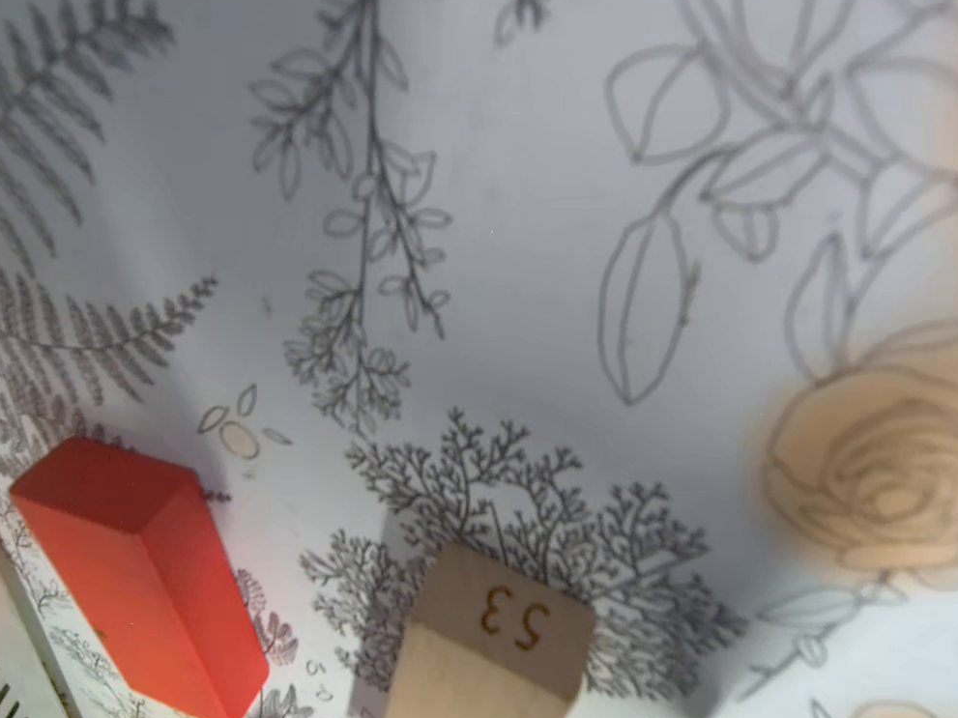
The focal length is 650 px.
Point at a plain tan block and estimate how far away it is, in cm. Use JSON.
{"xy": [493, 648], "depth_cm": 9.1}
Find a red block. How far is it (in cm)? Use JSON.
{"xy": [113, 507], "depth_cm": 11.2}
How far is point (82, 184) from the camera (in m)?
0.090
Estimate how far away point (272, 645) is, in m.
0.149
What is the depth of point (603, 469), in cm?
8.3
